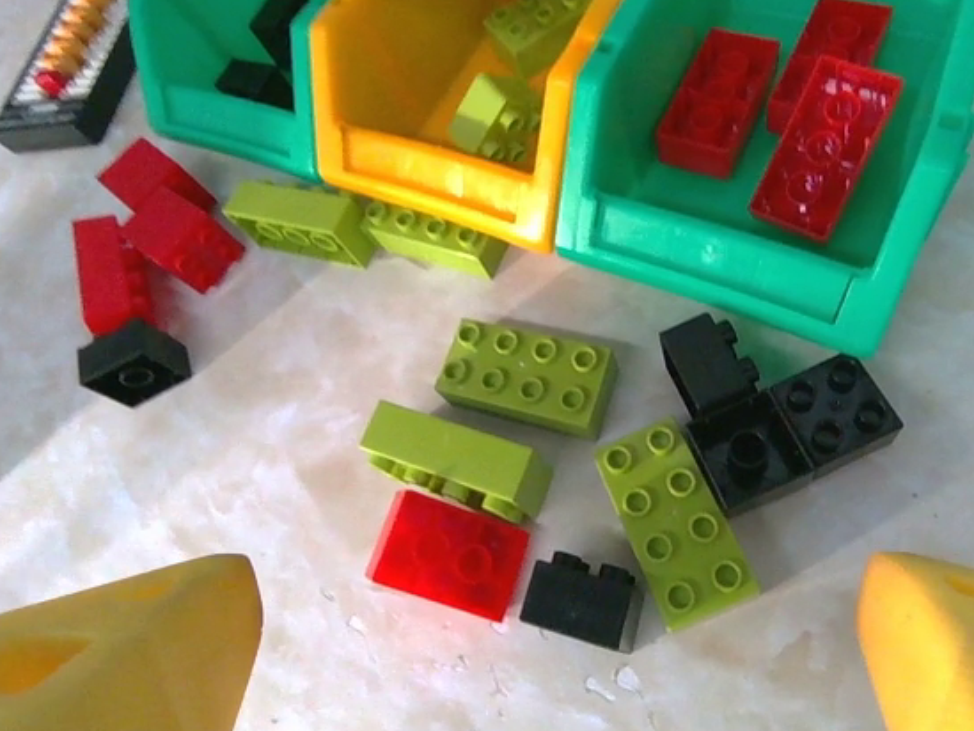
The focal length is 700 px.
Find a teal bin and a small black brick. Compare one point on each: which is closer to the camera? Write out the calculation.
Teal bin: at (733, 238), depth ~ 23.9 cm
Small black brick: at (582, 597), depth ~ 21.2 cm
Depths: 21.2 < 23.9
Answer: small black brick
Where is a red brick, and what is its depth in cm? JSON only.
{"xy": [449, 552], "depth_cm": 23.8}
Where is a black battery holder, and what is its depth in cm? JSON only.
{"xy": [59, 52], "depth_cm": 42.3}
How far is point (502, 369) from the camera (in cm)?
26.7
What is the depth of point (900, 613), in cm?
8.4
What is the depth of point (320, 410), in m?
0.300
